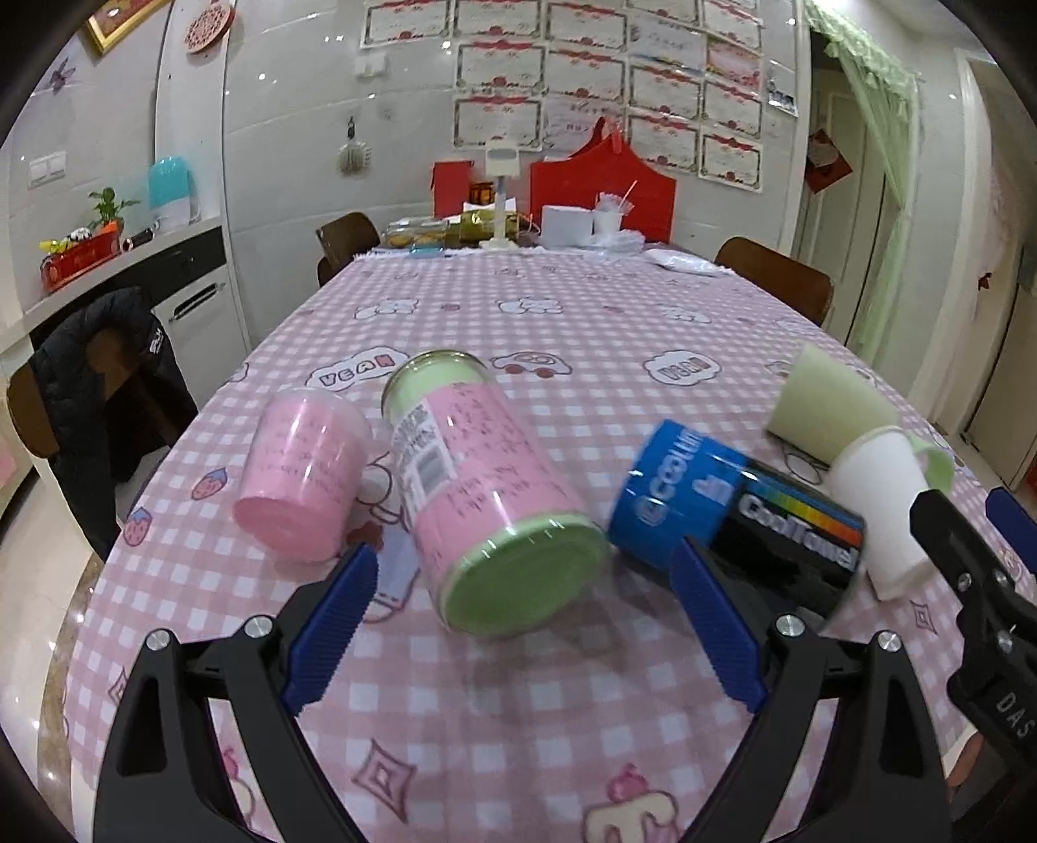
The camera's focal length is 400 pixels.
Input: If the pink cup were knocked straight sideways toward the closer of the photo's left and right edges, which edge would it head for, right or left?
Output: Left
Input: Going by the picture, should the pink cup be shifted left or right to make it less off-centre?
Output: Right
